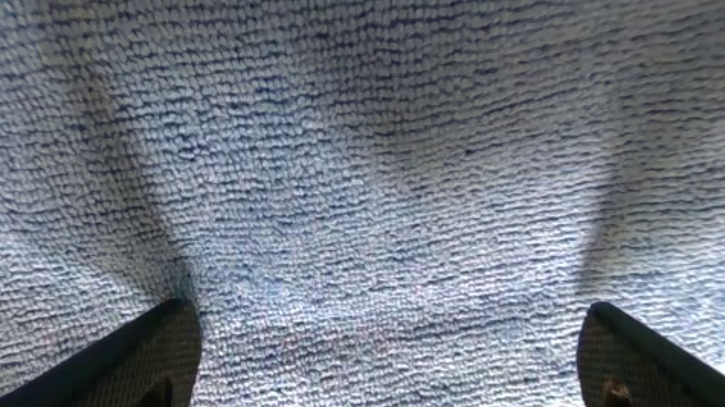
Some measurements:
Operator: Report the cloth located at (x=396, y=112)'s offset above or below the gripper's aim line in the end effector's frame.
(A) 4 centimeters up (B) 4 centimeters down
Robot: A
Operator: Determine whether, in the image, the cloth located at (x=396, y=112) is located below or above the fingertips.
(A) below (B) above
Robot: B
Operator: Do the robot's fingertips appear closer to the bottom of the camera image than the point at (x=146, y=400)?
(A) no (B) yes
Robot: A
